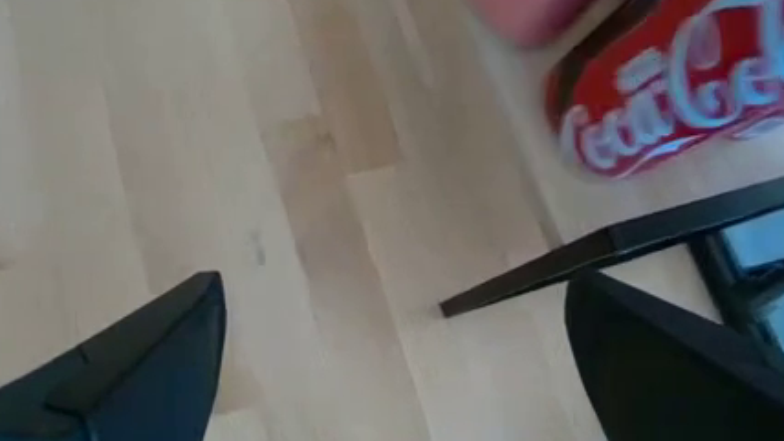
Operator: Estimate how far the red Coca-Cola can seen at (775,19) sits to the left or right of the gripper tips.
Robot: It comes to 11.7 centimeters right.
Operator: would 11 centimeters of forward travel leave the gripper short of the red Coca-Cola can seen at (775,19)
True or false?
Robot: false
Operator: As viewed from the wrist camera, by how much is the red Coca-Cola can seen at (775,19) above or below the gripper's line?
Robot: Moving 4.4 centimeters up aligns it.
